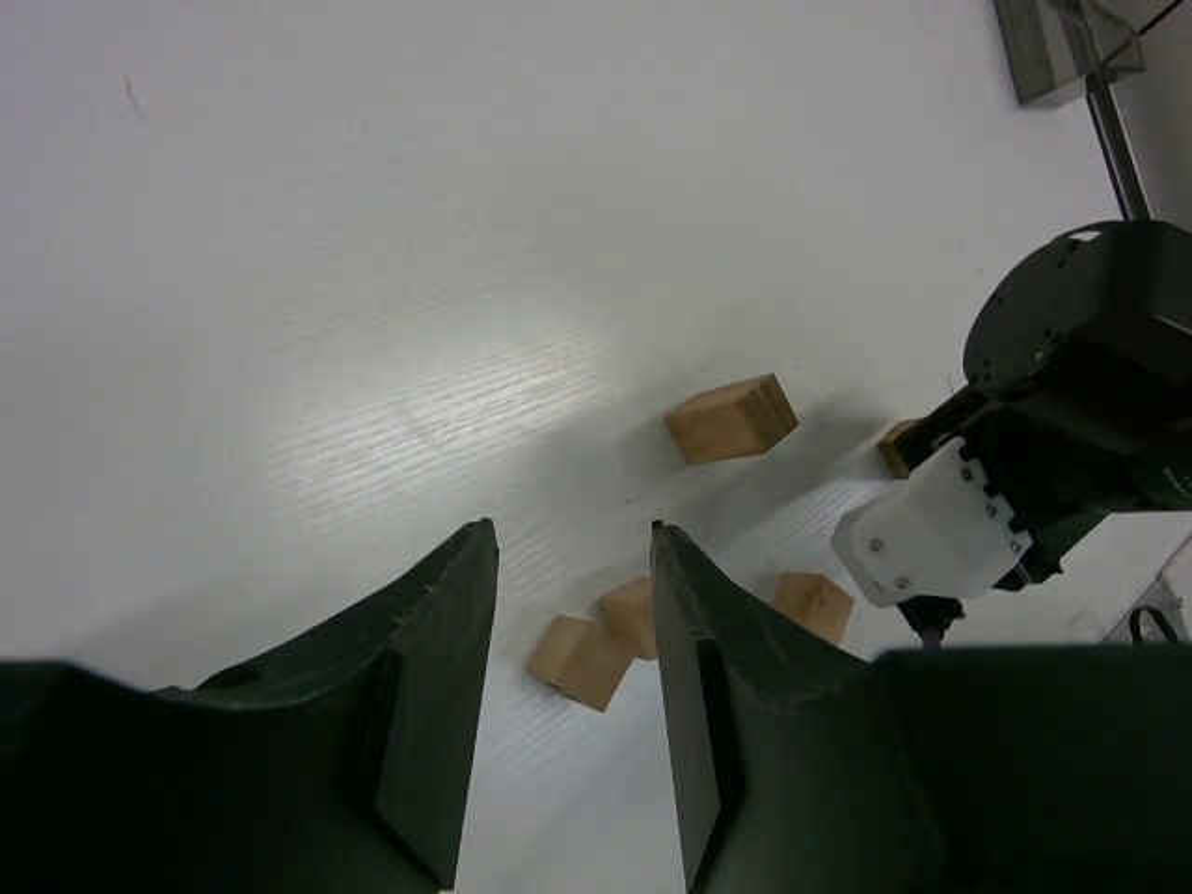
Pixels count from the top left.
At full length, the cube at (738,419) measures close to 6 centimetres.
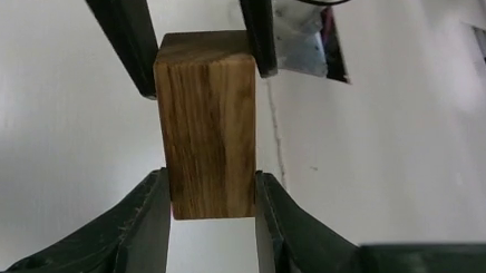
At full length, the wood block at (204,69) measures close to 6 centimetres.
